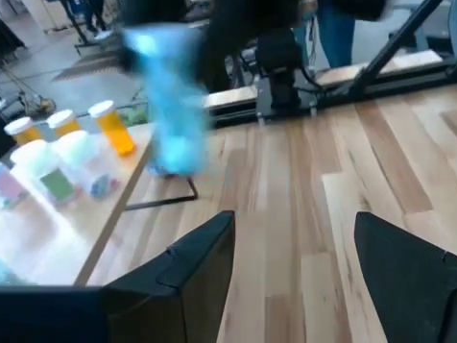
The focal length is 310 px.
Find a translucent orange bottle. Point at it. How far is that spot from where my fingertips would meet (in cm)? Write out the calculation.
Where the fingertips would meet: pixel (301, 227), depth ≈ 11.0 cm
Translucent orange bottle: pixel (103, 112), depth ≈ 33.5 cm
Forward = object depth - fingertip depth = 33.5 - 11.0 = 22.5 cm
Right of the fingertips ≈ -19.4 cm
Down from the fingertips ≈ -8.4 cm
Straight-line distance = sqrt(forward^2 + right^2 + down^2) = sqrt(22.5^2 + (-19.4)^2 + (-8.4)^2) = 30.9 cm
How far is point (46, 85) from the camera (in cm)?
404.0
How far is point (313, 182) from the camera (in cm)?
48.2
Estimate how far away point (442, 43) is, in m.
1.72
